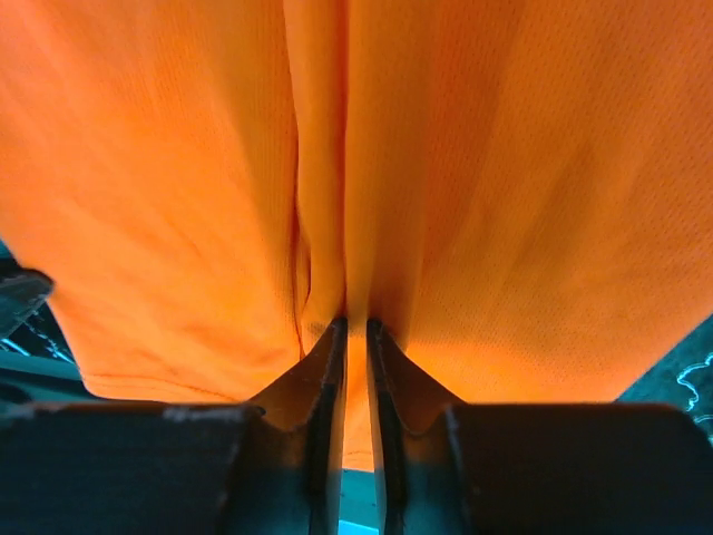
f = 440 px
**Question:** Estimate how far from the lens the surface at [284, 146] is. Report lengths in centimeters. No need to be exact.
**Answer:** 10 centimeters

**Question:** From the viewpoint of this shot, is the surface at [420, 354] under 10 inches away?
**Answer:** yes

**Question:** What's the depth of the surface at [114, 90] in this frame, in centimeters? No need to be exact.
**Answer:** 11 centimeters

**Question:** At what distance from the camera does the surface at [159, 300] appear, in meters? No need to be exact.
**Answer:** 0.17 meters

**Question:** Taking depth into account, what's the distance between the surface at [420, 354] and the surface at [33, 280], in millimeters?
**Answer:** 150 millimeters

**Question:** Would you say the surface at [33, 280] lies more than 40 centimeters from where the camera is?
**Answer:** no

